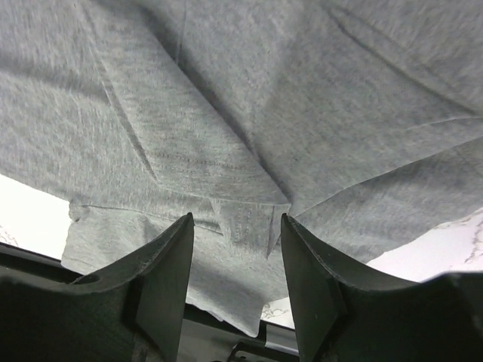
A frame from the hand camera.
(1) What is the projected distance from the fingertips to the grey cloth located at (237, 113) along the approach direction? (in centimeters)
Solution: 5.0 cm in the pointing direction.
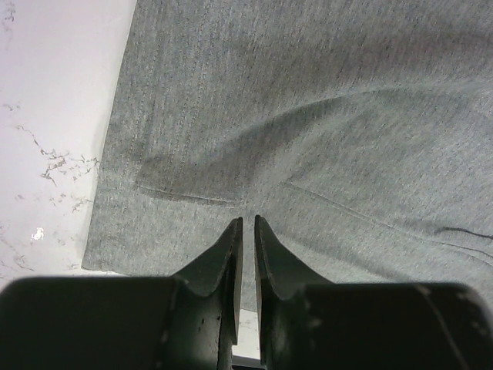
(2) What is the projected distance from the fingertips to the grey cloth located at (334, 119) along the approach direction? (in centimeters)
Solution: 5.7 cm in the pointing direction.
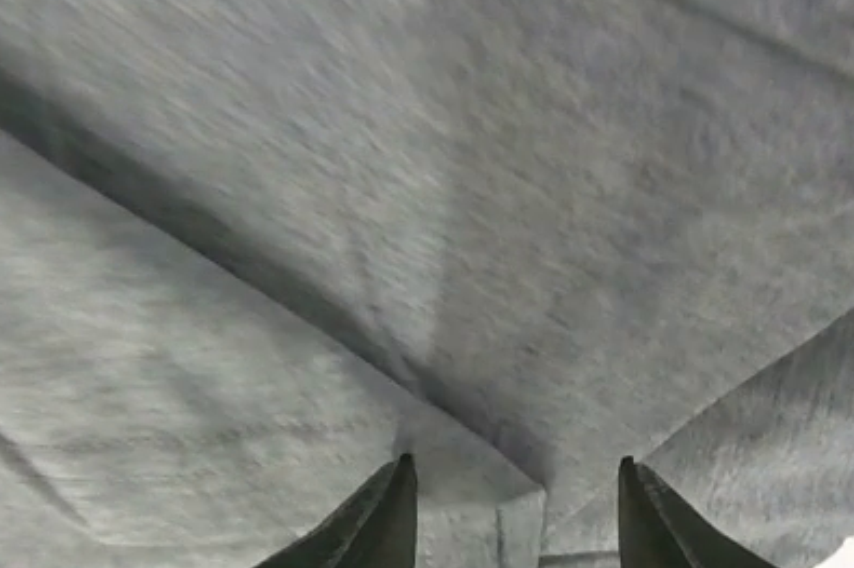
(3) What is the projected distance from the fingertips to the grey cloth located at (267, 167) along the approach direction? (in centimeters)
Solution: 2.5 cm in the pointing direction.
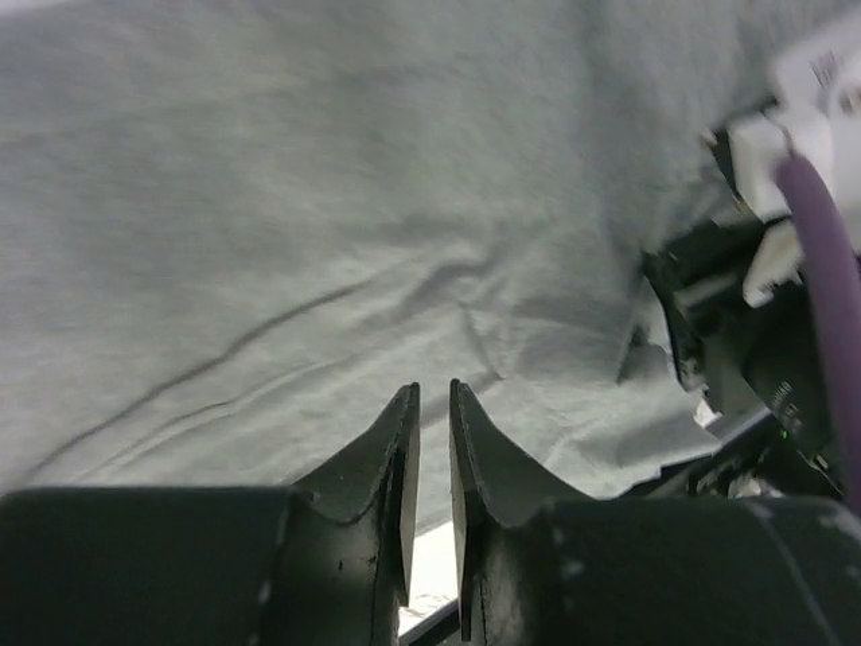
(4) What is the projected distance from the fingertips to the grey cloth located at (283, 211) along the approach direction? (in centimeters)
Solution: 7.3 cm in the pointing direction.
